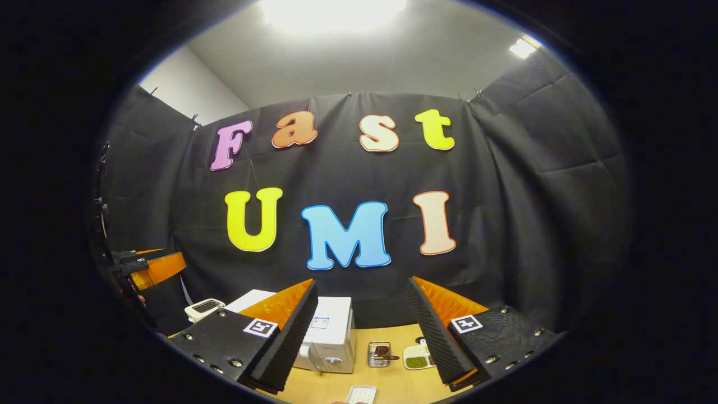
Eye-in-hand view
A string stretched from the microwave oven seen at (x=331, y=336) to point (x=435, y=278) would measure 52.1 cm.
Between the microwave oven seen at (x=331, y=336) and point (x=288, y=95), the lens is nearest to the microwave oven seen at (x=331, y=336).
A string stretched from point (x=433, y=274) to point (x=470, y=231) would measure 27.6 cm.
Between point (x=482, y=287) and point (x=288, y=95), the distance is 263.5 cm.
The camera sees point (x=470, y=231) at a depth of 69.5 cm.
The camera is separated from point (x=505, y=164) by 63.8 cm.
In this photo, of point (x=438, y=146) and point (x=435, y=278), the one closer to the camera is point (x=435, y=278).
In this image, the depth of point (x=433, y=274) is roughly 66.8 cm.
